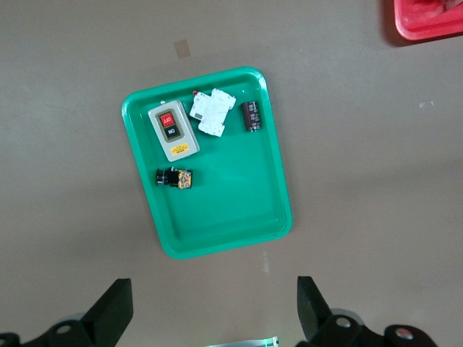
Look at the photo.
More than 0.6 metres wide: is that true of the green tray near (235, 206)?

No

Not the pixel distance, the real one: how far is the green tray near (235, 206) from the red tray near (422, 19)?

0.482 metres

